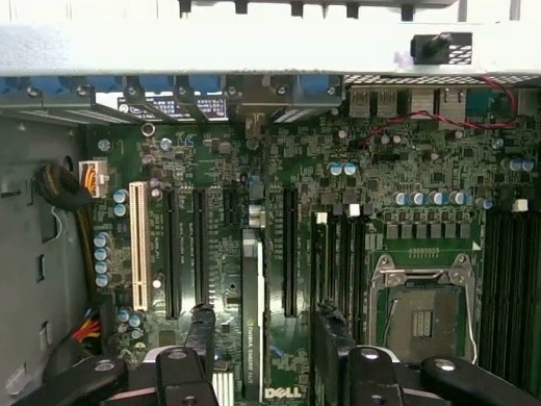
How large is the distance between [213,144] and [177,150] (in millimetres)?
25

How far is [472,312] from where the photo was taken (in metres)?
0.30

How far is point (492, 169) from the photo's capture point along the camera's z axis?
0.29 metres

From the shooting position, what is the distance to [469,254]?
0.30 meters

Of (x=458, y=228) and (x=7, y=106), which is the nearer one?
(x=7, y=106)

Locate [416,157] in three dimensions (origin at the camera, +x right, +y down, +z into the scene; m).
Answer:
(0.100, -0.031, 0.288)

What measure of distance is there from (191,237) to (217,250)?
0.065ft

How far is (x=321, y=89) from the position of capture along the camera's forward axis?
0.16m

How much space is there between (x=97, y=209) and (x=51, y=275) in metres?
0.06

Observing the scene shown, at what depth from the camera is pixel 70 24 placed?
0.12 m

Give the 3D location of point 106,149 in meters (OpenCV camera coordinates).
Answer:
(-0.110, -0.036, 0.267)

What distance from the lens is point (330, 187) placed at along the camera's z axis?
0.935 ft

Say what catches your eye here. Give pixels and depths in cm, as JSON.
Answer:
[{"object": "motherboard", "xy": [413, 168], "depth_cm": 28.8}, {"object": "gpu", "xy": [253, 303], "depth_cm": 21.7}]

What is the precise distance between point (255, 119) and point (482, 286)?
0.21 m

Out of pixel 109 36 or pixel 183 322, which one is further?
pixel 183 322

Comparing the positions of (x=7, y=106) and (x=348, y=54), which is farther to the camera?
(x=7, y=106)

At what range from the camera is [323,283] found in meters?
0.29

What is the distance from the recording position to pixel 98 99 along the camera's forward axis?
16.9 cm
